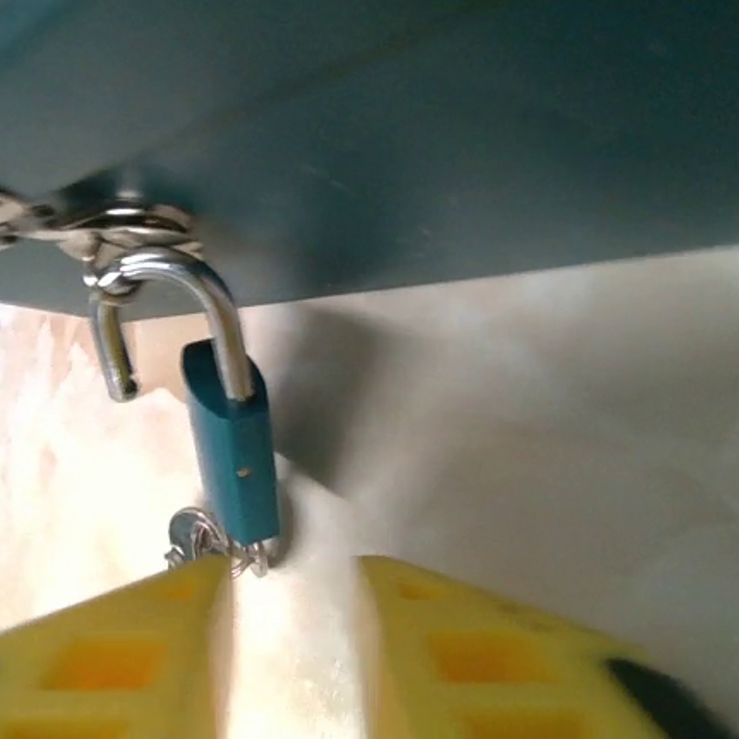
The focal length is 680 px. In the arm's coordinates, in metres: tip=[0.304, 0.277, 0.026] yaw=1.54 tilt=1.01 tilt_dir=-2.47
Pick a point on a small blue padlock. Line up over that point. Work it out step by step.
Small blue padlock: pixel (232, 462)
Where the gripper would land: (371, 581)
Error right in the picture ~ -0.007 m
Error up in the picture ~ 0.017 m
Picture right, in the arm's axes = (cos(yaw), sin(yaw)) = (cos(1.54), sin(1.54)) = (0.031, 1.000)
Picture up, in the arm's axes = (-sin(yaw), cos(yaw)) = (-1.000, 0.031)
Move = error right * picture right + error up * picture up = -0.007 * (0.031, 1.000) + 0.017 * (-1.000, 0.031) = (-0.017, -0.006) m
Target = tip + move = (0.304, 0.277) + (-0.017, -0.006) = (0.287, 0.271) m
Distance to move = sqrt((-0.017)**2 + (-0.006)**2) = 0.018 m
Lined up before the move (within 0.02 m)? 0.018 < 0.02, so yes
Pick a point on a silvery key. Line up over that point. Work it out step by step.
Silvery key: pixel (198, 535)
Where the gripper would land: (371, 581)
Error right in the picture ~ -0.043 m
Error up in the picture ~ 0.006 m
Picture right, in the arm's axes = (cos(yaw), sin(yaw)) = (cos(1.54), sin(1.54)) = (0.031, 1.000)
Picture up, in the arm's axes = (-sin(yaw), cos(yaw)) = (-1.000, 0.031)
Move = error right * picture right + error up * picture up = -0.043 * (0.031, 1.000) + 0.006 * (-1.000, 0.031) = (-0.007, -0.043) m
Target = tip + move = (0.304, 0.277) + (-0.007, -0.043) = (0.297, 0.234) m
Distance to move = sqrt((-0.007)**2 + (-0.043)**2) = 0.044 m
Lined up before the move (within 0.02 m)? 0.044 >= 0.02, so no
